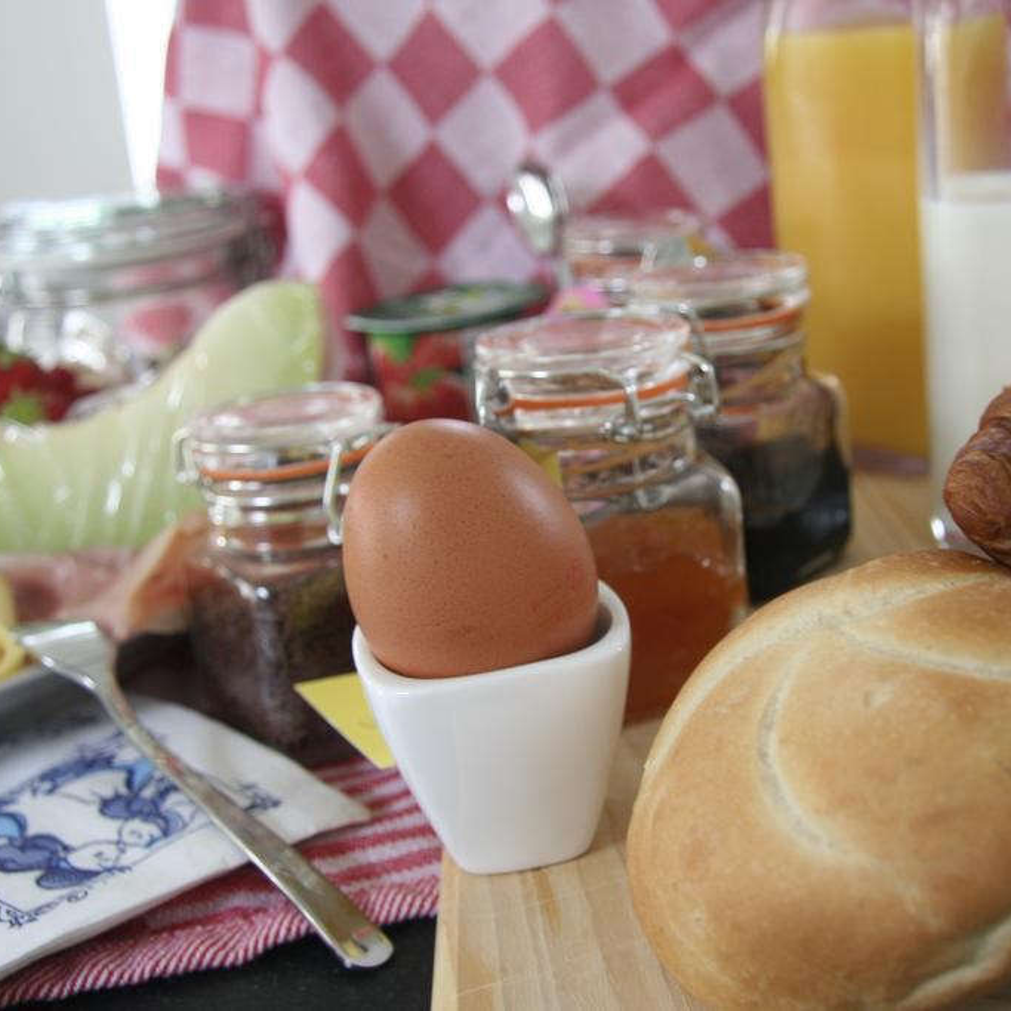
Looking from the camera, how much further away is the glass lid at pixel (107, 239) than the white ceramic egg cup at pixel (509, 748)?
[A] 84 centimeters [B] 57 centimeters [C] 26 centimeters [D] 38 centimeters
C
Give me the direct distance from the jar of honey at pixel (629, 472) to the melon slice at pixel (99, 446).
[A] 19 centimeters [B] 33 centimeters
A
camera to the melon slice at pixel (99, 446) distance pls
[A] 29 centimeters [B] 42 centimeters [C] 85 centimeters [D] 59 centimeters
D
